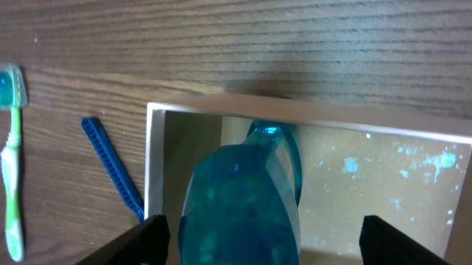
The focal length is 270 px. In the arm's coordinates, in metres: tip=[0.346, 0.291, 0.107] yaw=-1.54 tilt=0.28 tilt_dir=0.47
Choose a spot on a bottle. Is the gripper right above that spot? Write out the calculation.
Bottle: pixel (240, 236)
Going straight down, the gripper lands at: (259, 230)
Gap right in the picture ≈ -0.003 m
Gap up in the picture ≈ 0.011 m (measured in the arm's xy plane; from this camera angle, the point appears below the landing spot)
Picture right, in the arm's axes = (cos(yaw), sin(yaw)) = (cos(-1.54), sin(-1.54)) = (0.031, -1.000)
Picture up, in the arm's axes = (-sin(yaw), cos(yaw)) = (1.000, 0.031)
Move = gap right × picture right + gap up × picture up = -0.003 × (0.031, -1.000) + 0.011 × (1.000, 0.031) = (0.011, 0.003) m
Goal = tip + move = (0.346, 0.291) + (0.011, 0.003) = (0.357, 0.294) m
Distance to move = √(0.011² + 0.003²) = 0.011 m
Lined up (within 0.02 m)? 0.011 < 0.02, so yes
